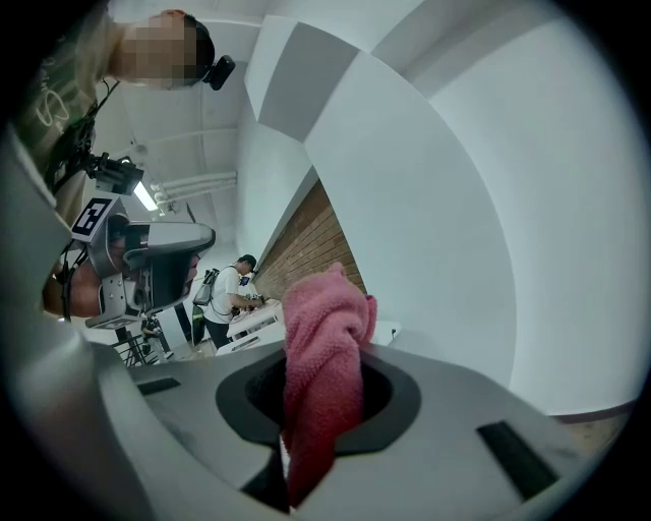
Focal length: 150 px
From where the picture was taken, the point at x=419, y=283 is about 33.9 cm away.
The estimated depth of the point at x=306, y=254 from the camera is 119.7 cm.
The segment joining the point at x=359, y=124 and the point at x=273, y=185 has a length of 83.0 cm.
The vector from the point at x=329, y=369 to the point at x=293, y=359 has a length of 2.0 cm.
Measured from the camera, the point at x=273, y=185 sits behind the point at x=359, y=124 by 67.3 cm.
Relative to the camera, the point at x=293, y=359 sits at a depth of 7.3 cm.
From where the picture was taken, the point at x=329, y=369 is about 6.6 cm away.
